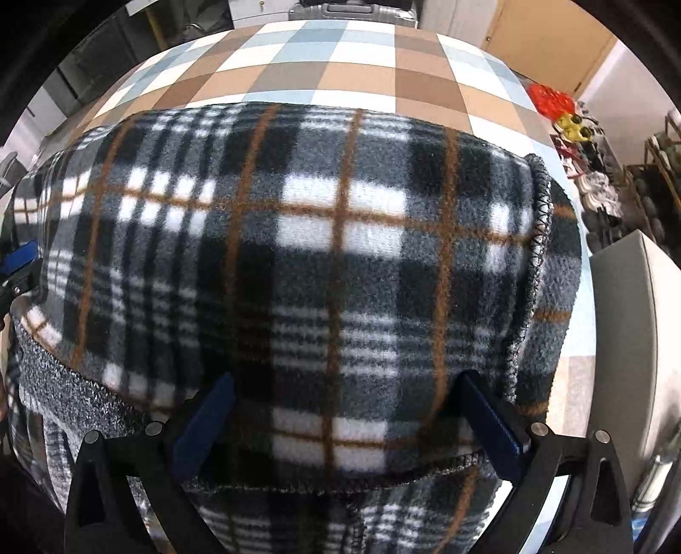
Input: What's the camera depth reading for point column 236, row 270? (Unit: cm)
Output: about 8.7 cm
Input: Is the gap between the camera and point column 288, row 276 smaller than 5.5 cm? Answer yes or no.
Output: no
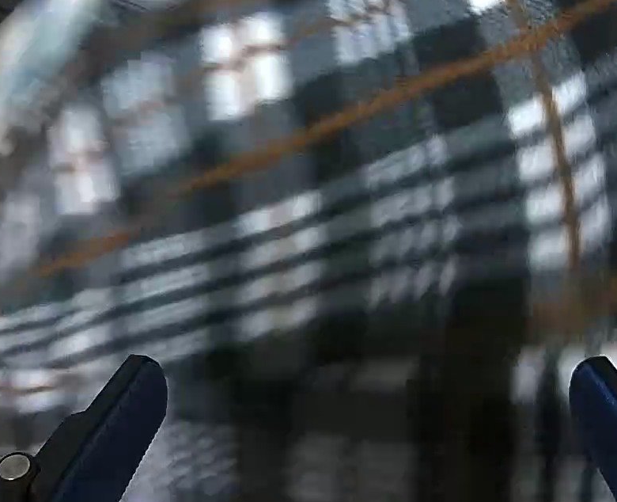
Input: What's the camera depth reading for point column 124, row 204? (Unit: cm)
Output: about 22.1 cm
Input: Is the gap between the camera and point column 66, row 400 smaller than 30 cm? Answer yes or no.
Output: yes
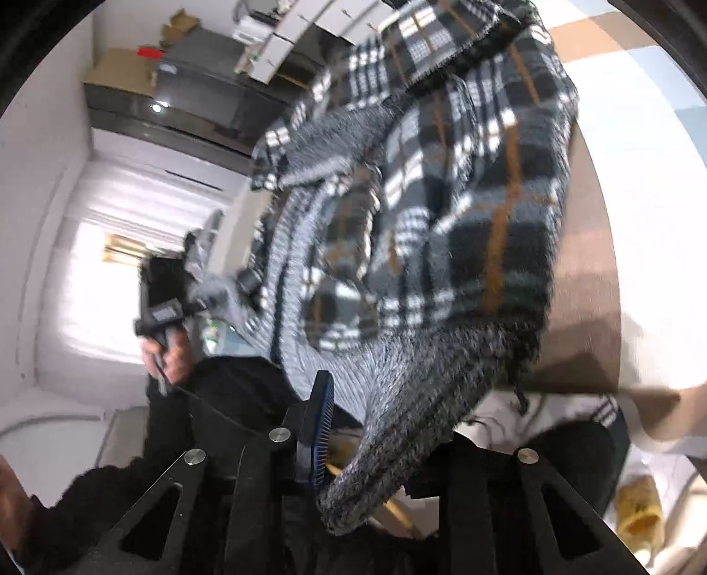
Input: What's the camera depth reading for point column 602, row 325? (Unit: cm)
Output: about 8.9 cm
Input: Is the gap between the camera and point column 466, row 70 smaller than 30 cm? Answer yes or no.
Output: yes
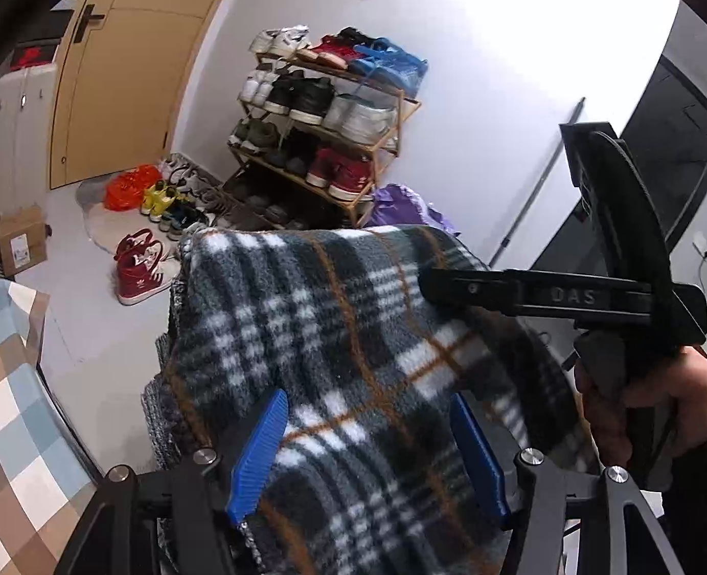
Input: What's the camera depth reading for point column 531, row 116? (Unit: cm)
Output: about 79.2 cm
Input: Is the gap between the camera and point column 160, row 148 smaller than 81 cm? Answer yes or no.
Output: no
